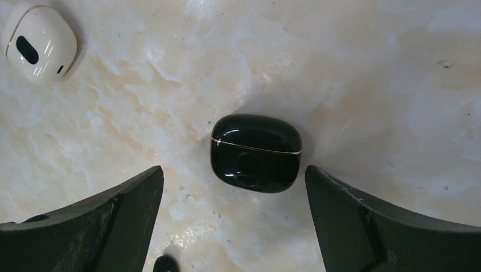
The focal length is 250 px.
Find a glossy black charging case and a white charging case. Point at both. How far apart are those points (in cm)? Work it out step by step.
Glossy black charging case: at (256, 144), depth ≈ 13.5 cm
White charging case: at (39, 41), depth ≈ 15.9 cm
Difference in the image plane ≈ 15.5 cm
Depth difference = 15.9 - 13.5 = 2.4 cm
Total distance = sqrt(difference in the image plane^2 + depth difference^2) = sqrt(15.5^2 + 2.4^2) = 15.7 cm
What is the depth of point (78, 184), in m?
0.220
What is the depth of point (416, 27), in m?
0.116
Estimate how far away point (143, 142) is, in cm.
18.4
